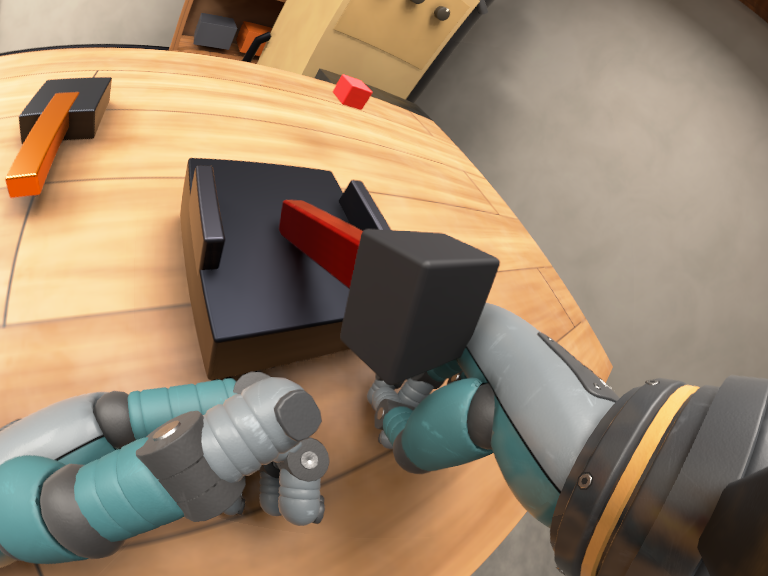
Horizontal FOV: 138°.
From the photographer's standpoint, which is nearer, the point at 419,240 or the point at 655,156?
the point at 419,240

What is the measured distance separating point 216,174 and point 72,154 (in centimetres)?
16.2

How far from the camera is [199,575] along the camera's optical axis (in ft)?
0.28

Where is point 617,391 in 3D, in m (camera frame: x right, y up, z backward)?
(1.428, -0.633, -1.511)

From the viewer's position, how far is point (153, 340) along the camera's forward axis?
0.459 ft

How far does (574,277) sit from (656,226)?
612 mm

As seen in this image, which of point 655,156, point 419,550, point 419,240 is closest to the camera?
point 419,240

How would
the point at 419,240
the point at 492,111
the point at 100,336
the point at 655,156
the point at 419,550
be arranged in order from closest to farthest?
the point at 419,240 < the point at 100,336 < the point at 419,550 < the point at 655,156 < the point at 492,111

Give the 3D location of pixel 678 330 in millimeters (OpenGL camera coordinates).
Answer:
(1638, -236, -1223)

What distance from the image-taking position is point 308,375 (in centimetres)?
18.2

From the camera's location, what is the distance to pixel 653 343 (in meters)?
1.34

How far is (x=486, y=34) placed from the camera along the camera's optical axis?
1859 millimetres

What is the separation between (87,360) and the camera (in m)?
0.11

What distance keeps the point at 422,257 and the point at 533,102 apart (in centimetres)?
229.8

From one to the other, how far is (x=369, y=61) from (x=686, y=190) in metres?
1.78

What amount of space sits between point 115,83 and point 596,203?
2.08m

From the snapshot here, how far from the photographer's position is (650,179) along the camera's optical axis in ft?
4.17

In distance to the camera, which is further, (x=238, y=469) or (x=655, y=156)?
(x=655, y=156)

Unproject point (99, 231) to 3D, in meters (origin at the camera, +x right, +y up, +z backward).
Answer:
(-0.187, 0.037, -0.148)

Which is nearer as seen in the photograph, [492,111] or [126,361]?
[126,361]

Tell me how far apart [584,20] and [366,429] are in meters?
2.56

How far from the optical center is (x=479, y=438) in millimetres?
87

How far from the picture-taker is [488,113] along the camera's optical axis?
78.85 inches
